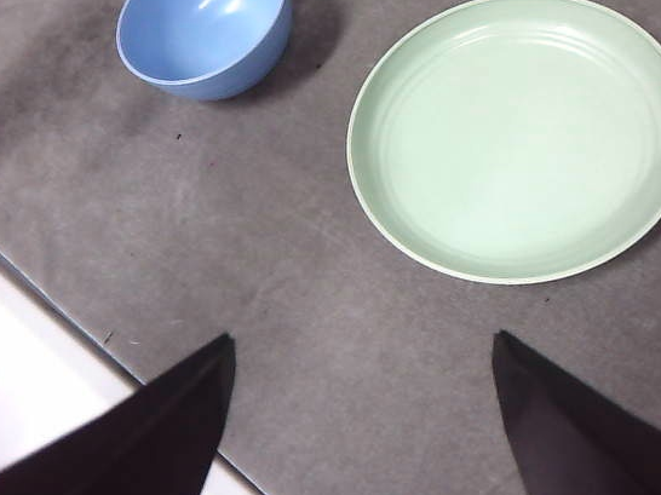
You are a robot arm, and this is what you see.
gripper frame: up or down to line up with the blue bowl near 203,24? up
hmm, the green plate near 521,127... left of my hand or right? right
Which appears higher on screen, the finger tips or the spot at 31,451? The finger tips
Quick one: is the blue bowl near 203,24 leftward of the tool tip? Yep
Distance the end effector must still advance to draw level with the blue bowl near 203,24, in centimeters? 38.0
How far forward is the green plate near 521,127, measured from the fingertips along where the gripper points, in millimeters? 244
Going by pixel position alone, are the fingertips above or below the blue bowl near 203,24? Below
